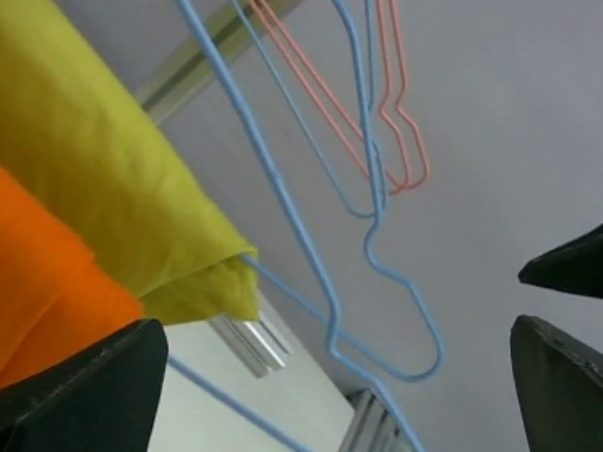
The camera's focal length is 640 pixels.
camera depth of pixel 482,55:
639 mm
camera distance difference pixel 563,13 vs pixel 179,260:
270 mm
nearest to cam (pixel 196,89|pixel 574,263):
Pixel 574,263
